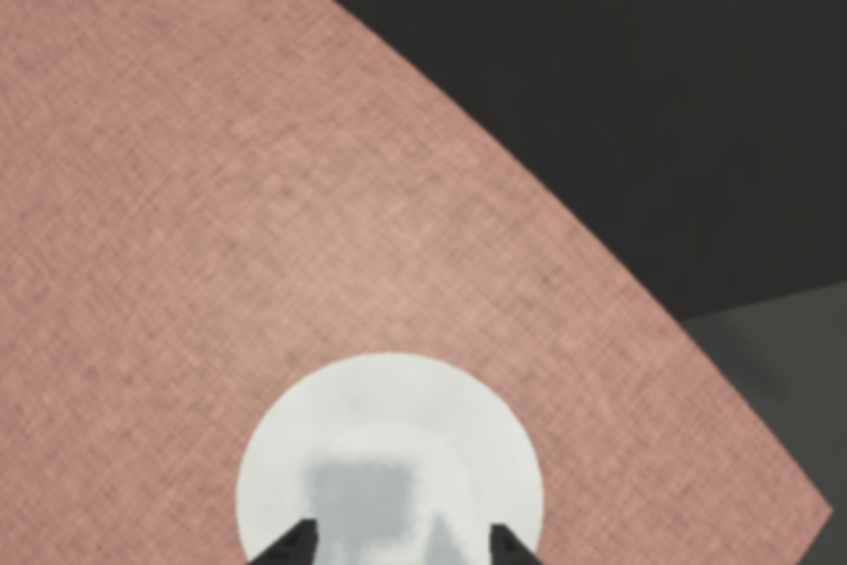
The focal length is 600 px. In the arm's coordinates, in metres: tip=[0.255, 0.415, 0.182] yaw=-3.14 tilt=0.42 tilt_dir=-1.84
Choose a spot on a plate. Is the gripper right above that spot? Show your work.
Plate: pixel (391, 497)
Where the gripper would land: (385, 466)
Error right in the image ≈ 0.004 m
Error up in the image ≈ -0.017 m
Image right, in the arm's axes = (cos(yaw), sin(yaw)) = (cos(-3.14), sin(-3.14)) = (-1.000, -0.002)
Image up, in the arm's axes = (-sin(yaw), cos(yaw)) = (0.002, -1.000)
Move = error right * image right + error up * image up = 0.004 * (-1.000, -0.002) + (-0.017) * (0.002, -1.000) = (-0.004, 0.017) m
Target = tip + move = (0.255, 0.415) + (-0.004, 0.017) = (0.251, 0.432) m
Length of the move = sqrt((-0.004)^2 + 0.017^2) = 0.017 m
Lined up (within 0.02 m)? 0.017 < 0.02, so yes
